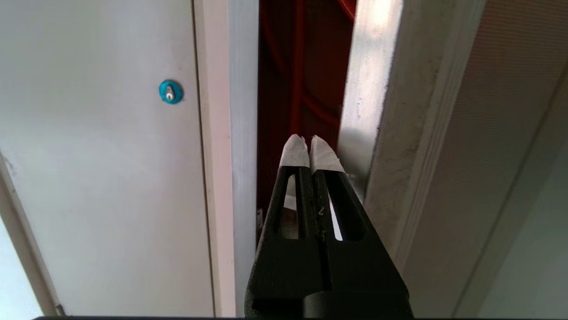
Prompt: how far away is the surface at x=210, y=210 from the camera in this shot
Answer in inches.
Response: 29.7 inches

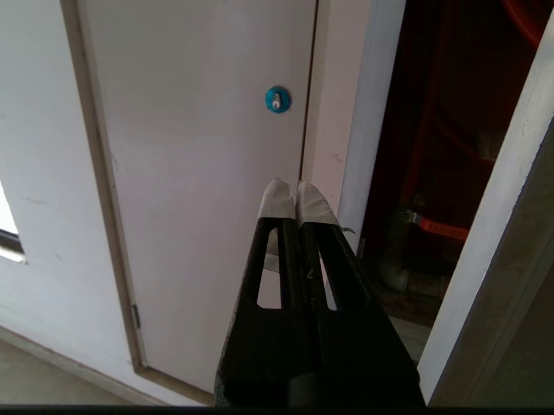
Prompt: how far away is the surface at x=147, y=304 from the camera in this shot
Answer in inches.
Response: 46.7 inches

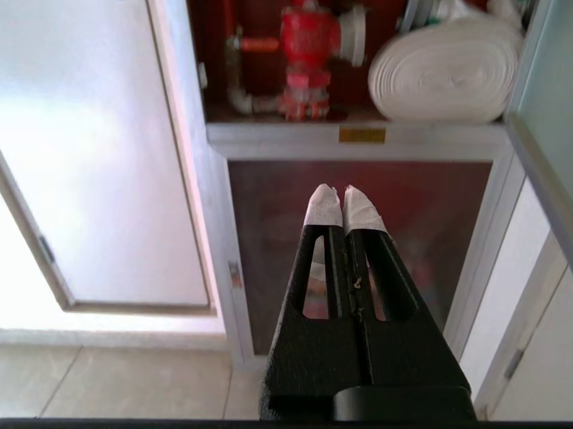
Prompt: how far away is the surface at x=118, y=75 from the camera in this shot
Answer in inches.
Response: 38.2 inches

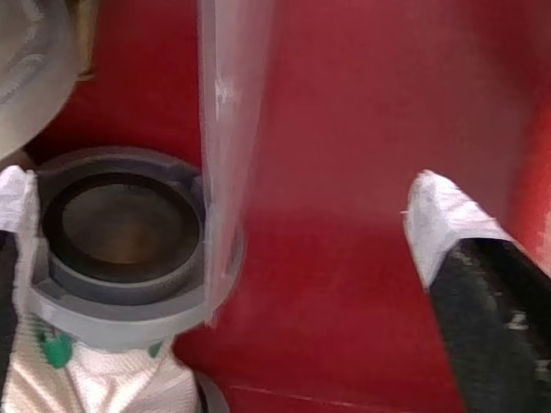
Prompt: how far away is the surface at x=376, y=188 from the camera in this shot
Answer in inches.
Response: 12.1 inches

